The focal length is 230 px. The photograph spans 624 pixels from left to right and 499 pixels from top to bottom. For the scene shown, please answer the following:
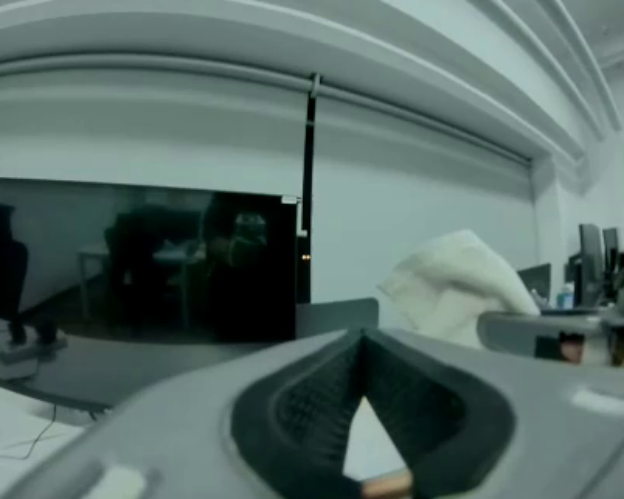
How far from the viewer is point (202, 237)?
277 millimetres

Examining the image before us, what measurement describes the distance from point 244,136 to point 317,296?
495 millimetres

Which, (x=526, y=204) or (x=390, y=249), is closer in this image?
(x=390, y=249)

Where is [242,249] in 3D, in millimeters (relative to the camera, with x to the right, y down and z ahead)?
(-87, 1, 295)

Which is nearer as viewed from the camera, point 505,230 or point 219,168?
point 219,168

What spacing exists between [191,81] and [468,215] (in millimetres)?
1105

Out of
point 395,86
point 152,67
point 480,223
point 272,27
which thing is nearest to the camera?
point 272,27

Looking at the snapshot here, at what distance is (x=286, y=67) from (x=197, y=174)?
0.388m

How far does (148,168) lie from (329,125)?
0.525m

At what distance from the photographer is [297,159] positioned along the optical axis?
2.091 ft

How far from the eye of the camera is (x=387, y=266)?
0.746 m

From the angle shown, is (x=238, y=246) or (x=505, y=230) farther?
(x=505, y=230)

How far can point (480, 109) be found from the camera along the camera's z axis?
24.84 inches

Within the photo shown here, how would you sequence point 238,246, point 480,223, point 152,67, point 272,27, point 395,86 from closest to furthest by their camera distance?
1. point 238,246
2. point 272,27
3. point 152,67
4. point 395,86
5. point 480,223

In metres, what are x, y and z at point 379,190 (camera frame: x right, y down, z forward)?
(0.218, -0.191, 0.720)

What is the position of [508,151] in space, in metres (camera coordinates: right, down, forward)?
(1.028, -0.493, 0.904)

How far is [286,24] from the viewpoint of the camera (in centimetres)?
41.4

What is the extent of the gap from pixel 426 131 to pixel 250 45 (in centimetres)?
68.2

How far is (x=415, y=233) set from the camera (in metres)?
0.772

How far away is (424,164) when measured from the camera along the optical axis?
0.767 meters

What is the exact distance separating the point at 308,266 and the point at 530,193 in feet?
4.599

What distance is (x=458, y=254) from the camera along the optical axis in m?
0.174

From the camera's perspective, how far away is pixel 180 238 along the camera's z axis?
0.269m
